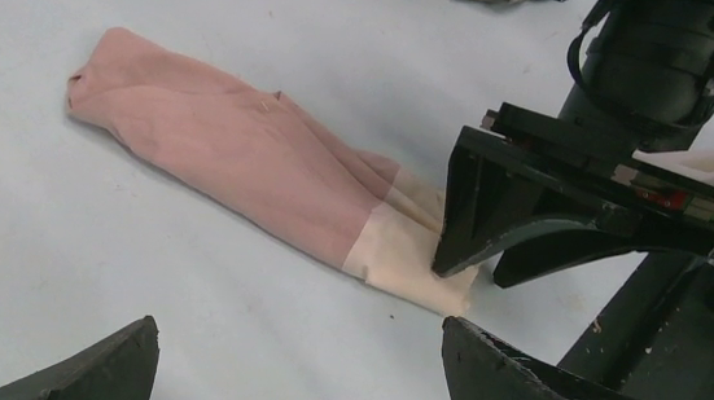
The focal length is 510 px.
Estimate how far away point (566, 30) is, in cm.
45.0
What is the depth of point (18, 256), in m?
0.28
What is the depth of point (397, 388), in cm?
28.7
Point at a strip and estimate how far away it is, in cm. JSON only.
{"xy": [248, 149], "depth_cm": 32.0}
